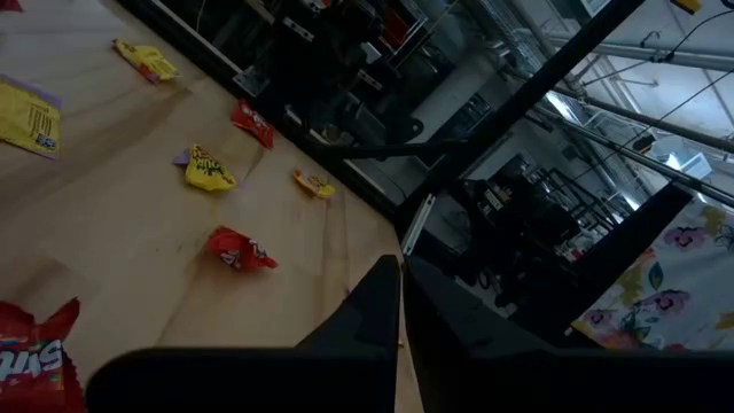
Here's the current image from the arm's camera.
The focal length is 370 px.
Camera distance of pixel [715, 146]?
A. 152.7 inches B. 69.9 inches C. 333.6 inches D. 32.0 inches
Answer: A. 152.7 inches
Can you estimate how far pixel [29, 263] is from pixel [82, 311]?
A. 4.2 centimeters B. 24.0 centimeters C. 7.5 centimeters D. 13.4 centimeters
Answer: A. 4.2 centimeters
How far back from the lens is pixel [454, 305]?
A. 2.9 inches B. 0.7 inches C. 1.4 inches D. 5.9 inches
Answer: A. 2.9 inches
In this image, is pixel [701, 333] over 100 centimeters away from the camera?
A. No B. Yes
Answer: B. Yes
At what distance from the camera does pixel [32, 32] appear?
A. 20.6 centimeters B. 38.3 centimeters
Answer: B. 38.3 centimeters
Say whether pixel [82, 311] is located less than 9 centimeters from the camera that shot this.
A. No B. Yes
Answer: A. No
